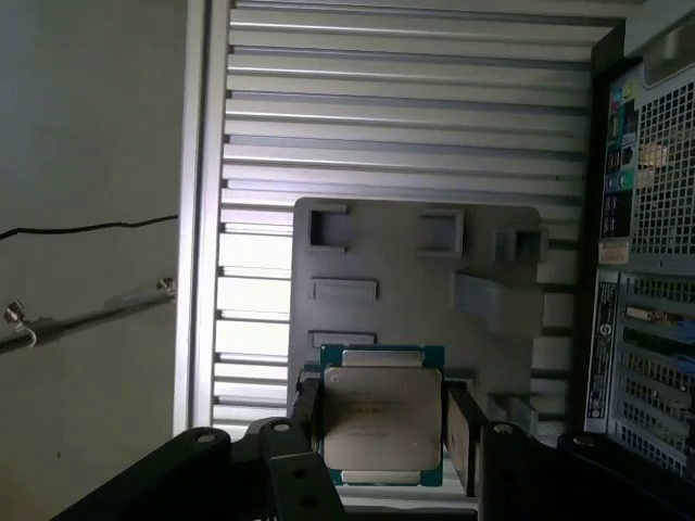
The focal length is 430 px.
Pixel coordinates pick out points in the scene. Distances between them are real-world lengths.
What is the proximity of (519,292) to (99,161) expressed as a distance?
52.19 inches

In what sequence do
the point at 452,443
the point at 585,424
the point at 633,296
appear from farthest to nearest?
the point at 585,424 → the point at 633,296 → the point at 452,443

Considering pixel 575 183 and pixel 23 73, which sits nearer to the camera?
pixel 575 183

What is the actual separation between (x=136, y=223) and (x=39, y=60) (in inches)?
21.47

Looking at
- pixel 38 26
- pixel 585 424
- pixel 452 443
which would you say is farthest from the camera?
pixel 38 26

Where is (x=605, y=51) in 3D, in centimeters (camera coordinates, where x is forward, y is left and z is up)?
(34.5, -20.9, 17.5)

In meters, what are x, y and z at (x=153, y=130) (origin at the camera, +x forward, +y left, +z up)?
(1.229, 0.562, 0.390)

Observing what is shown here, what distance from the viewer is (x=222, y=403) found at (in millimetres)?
395

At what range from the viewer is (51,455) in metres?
1.277

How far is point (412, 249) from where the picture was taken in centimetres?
37.9

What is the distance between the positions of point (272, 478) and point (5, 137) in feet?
5.117

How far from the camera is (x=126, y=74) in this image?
1224 millimetres

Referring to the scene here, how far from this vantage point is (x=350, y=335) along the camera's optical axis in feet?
1.230

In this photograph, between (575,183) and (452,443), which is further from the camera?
(575,183)

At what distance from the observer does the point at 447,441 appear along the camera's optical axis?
151mm

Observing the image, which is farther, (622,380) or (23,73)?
(23,73)

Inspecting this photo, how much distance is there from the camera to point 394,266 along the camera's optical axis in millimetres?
380

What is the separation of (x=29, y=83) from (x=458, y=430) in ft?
5.130

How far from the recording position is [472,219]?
37.8 cm

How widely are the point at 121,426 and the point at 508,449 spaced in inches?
56.24

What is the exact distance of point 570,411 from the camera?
1.260 ft

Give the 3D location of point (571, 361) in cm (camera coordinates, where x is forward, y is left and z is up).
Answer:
(38.3, -20.1, -8.7)

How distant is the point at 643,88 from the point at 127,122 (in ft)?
4.212
